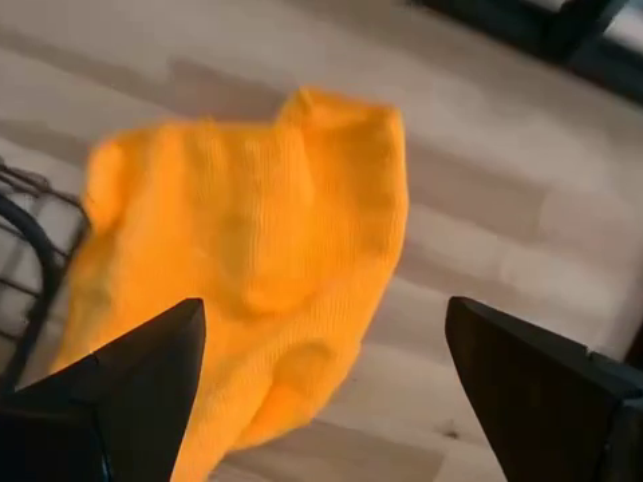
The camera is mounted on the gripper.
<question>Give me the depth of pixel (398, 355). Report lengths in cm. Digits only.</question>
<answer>27.9</answer>
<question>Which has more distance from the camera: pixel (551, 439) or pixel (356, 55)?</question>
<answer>pixel (356, 55)</answer>
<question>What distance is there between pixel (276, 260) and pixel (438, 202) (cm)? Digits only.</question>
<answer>10.4</answer>
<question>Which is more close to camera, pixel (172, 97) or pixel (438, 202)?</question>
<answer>pixel (172, 97)</answer>
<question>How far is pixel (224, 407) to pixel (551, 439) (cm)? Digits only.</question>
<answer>16.6</answer>
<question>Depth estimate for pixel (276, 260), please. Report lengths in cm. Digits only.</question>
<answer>22.9</answer>
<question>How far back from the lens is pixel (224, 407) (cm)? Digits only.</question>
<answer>20.8</answer>
